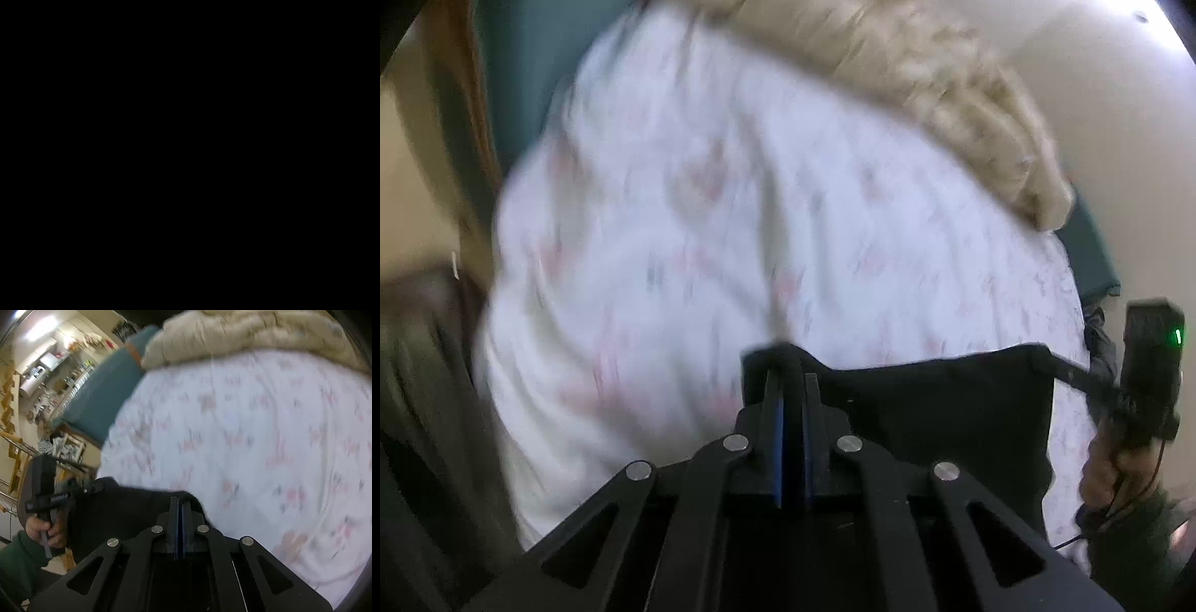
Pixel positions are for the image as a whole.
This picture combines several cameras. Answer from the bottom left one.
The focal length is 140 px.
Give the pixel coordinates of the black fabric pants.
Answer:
(121, 507)

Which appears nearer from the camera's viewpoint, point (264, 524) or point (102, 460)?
point (264, 524)

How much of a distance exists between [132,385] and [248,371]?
17.92 inches

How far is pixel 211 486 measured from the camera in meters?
0.227

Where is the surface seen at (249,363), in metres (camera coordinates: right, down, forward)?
(0.195, -0.289, 0.297)

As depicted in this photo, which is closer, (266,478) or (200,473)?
(266,478)

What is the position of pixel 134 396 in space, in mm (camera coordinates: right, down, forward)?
(-177, -257, 473)

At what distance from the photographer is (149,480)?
0.961 ft

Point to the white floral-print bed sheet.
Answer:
(244, 440)

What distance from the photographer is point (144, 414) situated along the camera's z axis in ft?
1.285

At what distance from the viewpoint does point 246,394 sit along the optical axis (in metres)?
0.260

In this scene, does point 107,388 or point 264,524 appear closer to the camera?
point 264,524

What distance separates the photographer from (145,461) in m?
0.323

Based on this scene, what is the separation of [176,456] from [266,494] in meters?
0.180

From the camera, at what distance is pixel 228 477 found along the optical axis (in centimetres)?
21.7

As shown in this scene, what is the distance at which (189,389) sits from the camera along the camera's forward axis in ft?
1.175

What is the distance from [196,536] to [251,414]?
9.69 inches

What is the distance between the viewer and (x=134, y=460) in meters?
0.344

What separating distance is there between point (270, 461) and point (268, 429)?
6.0 centimetres
